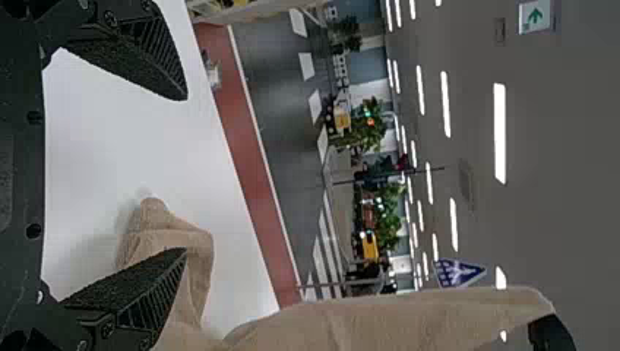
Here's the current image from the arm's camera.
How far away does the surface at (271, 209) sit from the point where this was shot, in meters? Roughly 3.298 meters
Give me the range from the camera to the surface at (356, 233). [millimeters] Roughly 8857 millimeters
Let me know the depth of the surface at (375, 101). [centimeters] Roughly 934.4 centimeters
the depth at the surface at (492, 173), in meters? Roughly 4.421 meters
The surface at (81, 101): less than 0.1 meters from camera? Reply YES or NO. NO
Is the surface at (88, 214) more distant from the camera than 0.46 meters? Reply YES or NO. NO
